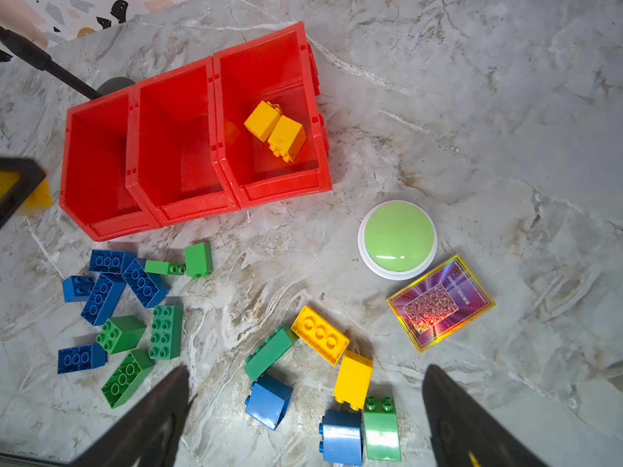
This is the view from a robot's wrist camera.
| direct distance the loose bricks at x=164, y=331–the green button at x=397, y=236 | 316 mm |
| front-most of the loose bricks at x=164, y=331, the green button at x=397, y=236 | the green button |
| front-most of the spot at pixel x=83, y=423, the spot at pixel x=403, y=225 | the spot at pixel x=403, y=225 |
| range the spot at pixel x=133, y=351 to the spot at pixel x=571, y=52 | 641 mm |
